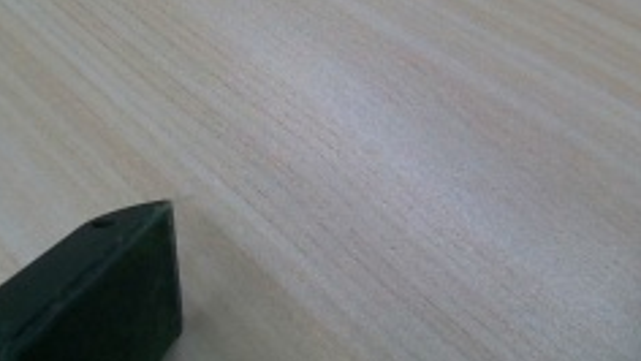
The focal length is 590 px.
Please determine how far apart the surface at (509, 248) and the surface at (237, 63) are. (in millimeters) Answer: 68 mm
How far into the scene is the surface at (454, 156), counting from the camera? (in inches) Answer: 4.4 in
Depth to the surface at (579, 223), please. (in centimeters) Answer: 10.2 cm
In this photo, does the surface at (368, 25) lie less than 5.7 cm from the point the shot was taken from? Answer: No
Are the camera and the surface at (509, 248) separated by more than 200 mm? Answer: No
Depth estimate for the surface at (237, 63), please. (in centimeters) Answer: 12.8 cm
